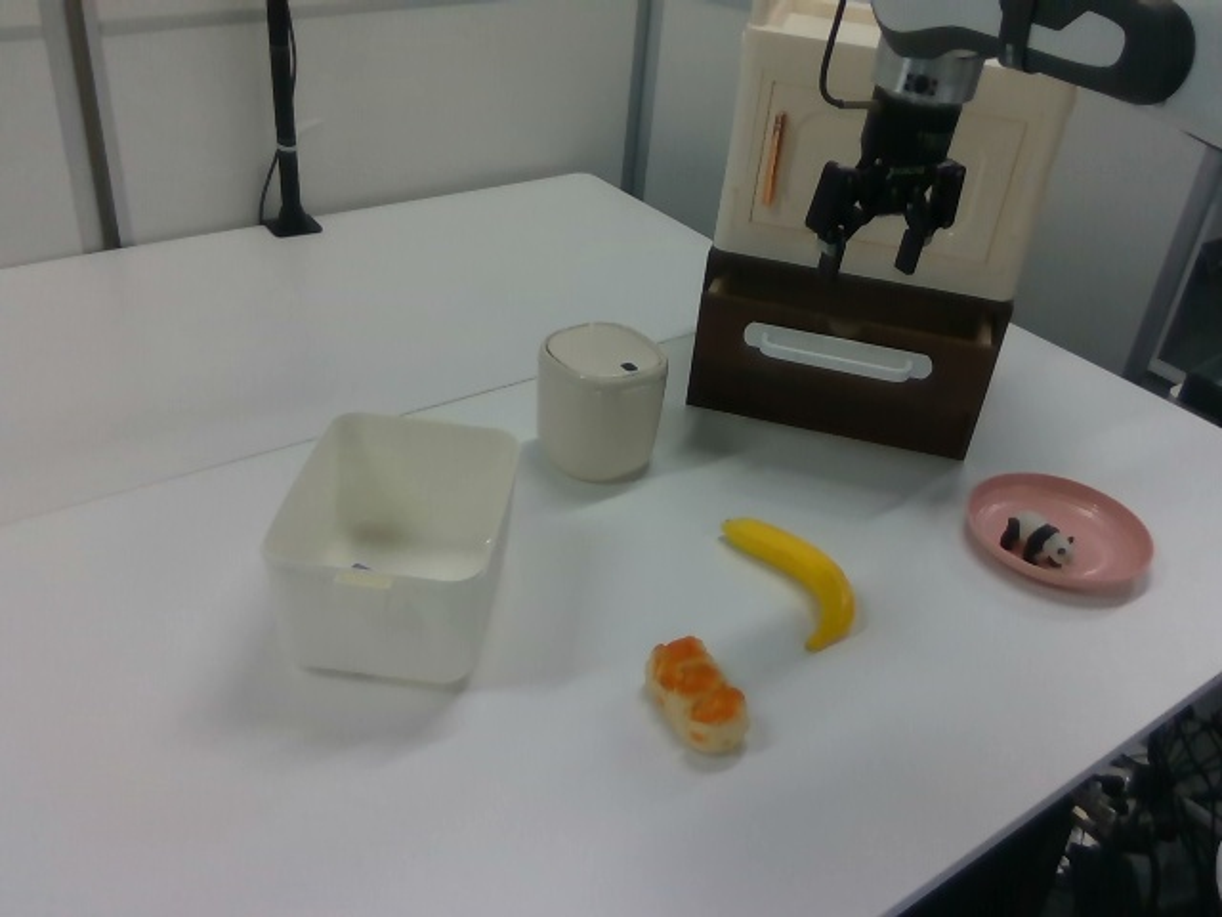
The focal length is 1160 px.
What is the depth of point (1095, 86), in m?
0.712
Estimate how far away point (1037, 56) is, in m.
0.737
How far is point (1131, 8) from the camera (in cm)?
68.2
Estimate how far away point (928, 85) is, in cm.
93.7
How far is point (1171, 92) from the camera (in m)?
0.685
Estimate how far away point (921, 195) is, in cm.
102.4
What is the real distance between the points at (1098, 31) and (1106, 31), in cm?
0.5
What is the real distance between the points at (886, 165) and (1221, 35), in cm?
35.3
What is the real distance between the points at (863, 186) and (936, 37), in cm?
21.1
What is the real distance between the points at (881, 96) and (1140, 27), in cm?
31.9
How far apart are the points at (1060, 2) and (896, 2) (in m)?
0.126
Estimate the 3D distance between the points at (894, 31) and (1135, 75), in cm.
18.8
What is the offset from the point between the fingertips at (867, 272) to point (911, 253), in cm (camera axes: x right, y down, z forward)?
4.2, -1.9, 0.6
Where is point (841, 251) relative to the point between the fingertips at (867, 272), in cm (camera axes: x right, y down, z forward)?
-3.4, -1.1, -4.5
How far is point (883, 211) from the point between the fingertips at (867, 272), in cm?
6.7
